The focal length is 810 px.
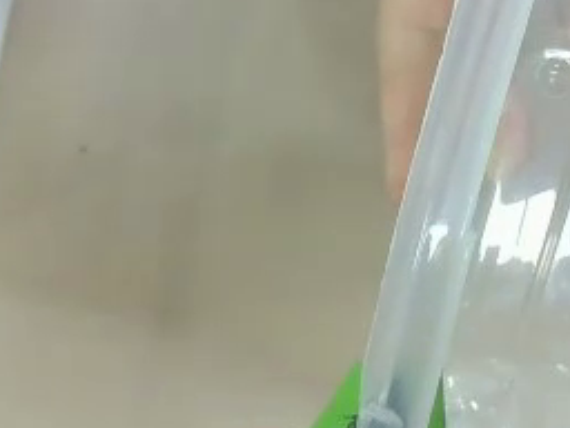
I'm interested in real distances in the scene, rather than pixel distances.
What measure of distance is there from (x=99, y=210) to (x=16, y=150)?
0.133ft

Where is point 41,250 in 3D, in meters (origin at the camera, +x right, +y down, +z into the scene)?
(-0.097, 0.015, 0.313)

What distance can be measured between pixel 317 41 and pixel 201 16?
0.04 metres

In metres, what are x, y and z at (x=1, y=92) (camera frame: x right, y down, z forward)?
(-0.111, -0.047, 0.301)

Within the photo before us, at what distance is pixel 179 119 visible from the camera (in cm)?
30.8

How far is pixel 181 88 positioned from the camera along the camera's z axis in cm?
30.6

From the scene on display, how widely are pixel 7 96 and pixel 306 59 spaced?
0.12 m

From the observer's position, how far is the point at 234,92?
308mm

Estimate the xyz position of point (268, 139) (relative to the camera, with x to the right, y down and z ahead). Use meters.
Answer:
(-0.007, -0.029, 0.312)

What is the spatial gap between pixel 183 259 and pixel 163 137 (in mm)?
49

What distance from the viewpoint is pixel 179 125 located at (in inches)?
12.16

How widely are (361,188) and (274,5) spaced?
79mm

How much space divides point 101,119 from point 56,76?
0.079 ft

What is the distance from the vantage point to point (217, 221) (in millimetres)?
317

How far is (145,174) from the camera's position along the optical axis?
0.31 m

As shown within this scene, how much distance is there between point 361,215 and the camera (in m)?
0.32

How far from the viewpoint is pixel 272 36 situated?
12.00 inches

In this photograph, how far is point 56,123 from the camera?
0.30m
